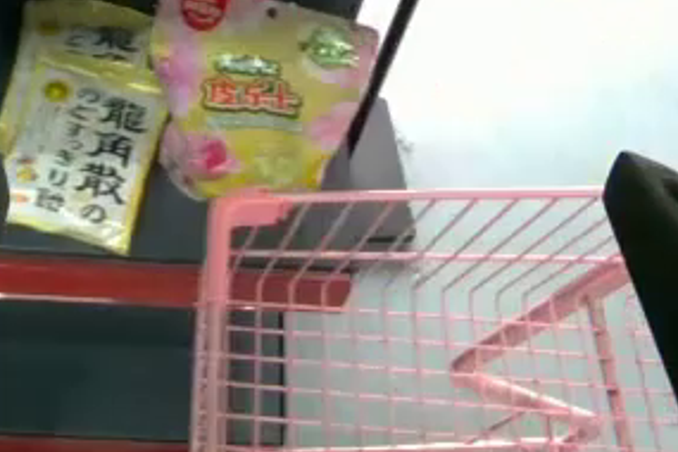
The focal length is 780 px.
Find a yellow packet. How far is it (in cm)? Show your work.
Position in the image: (89, 136)
Opposite edges: (17, 129), (148, 165)
Apparent span = √((148 - 17)² + (165 - 129)²) = 136 px
Physical span ≈ 12.2 cm
Depth = focal length × physical span / apparent span = 780 × 12.2 / 136 = 70.0 cm
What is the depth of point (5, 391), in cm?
101.4
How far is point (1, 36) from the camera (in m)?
0.786
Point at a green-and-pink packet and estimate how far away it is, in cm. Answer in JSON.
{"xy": [258, 89], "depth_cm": 62.5}
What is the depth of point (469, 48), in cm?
175.4
